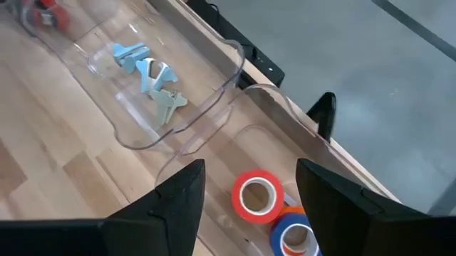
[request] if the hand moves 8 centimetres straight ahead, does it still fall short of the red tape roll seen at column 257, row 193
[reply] yes
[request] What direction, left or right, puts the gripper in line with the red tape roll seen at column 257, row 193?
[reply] Should be right.
